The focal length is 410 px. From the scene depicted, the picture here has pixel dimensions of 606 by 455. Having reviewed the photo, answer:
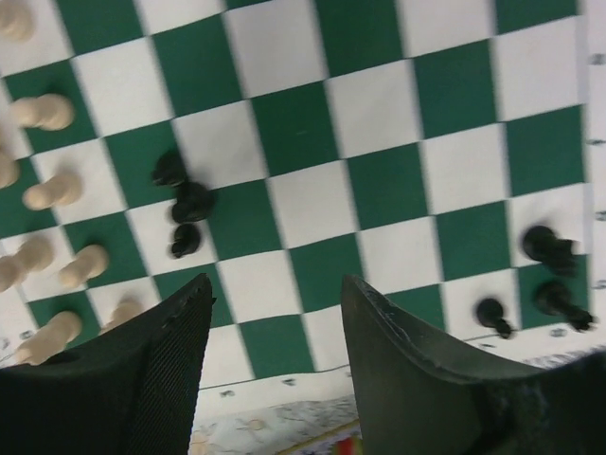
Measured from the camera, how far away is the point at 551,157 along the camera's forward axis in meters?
0.199

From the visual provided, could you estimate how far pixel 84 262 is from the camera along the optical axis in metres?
0.194

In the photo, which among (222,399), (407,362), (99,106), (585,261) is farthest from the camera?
(222,399)

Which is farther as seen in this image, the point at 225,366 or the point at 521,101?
the point at 225,366

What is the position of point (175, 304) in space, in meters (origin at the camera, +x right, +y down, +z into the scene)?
(-0.034, 0.020, 0.107)

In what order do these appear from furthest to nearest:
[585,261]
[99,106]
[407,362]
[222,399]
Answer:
[222,399], [585,261], [99,106], [407,362]

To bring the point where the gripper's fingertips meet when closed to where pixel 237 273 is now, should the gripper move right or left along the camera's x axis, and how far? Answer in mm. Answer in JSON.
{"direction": "left", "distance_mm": 25}

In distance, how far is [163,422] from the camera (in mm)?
86

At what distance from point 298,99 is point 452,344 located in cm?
13.7

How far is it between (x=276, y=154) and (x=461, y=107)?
0.087 metres

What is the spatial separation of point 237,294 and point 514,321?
0.149 m

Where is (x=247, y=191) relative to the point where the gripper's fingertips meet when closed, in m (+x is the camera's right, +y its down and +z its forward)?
(-0.018, -0.037, 0.051)

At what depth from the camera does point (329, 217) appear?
20.4 cm

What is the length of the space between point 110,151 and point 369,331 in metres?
0.154

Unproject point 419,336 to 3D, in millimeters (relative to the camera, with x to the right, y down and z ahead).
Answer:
(25, 23, 88)

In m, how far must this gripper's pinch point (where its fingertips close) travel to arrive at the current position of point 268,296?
0.070

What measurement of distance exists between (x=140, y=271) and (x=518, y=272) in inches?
7.72

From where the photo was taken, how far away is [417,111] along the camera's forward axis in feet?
0.627

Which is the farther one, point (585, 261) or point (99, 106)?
point (585, 261)

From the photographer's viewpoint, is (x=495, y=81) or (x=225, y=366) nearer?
(x=495, y=81)

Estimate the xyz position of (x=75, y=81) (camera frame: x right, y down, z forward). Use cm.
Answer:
(-10.6, -6.7, 18.4)

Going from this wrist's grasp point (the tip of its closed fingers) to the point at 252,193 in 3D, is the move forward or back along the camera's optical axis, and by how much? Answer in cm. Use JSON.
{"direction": "forward", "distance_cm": 5.1}

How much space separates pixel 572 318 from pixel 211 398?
192 millimetres

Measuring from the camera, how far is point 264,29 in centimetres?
17.9

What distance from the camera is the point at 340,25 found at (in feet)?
0.590

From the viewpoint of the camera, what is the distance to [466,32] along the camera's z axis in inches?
7.17

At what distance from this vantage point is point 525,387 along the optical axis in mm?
45
